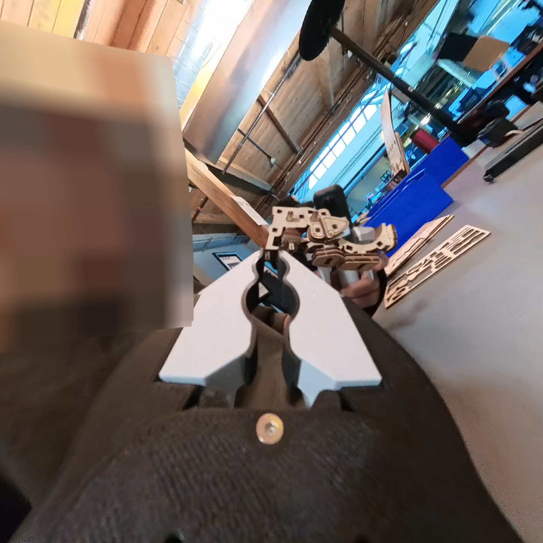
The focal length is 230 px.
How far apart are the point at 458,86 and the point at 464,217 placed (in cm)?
613.4

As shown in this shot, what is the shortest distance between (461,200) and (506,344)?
1.545 ft

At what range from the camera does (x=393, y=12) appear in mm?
4824

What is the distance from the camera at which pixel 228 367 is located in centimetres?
6.7

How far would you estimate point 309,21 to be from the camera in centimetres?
138.8

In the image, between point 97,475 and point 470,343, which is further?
point 470,343

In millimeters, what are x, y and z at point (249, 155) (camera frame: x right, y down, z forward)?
(-468, -2440, 4799)

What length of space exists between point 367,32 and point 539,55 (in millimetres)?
4491

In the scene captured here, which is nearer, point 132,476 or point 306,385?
point 132,476

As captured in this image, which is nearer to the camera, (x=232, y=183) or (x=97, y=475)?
(x=97, y=475)

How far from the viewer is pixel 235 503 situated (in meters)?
0.04

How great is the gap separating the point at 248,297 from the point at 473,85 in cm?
639.5

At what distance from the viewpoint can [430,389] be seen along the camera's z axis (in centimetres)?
6.2

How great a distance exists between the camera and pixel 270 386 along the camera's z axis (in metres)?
0.30

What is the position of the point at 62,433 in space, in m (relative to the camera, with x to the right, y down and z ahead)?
(-0.180, 0.140, 0.196)

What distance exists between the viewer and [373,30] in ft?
14.82

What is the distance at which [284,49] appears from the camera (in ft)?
7.43

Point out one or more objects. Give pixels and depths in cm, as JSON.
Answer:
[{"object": "mostly built wooden model", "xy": [326, 238], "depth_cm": 14.4}]
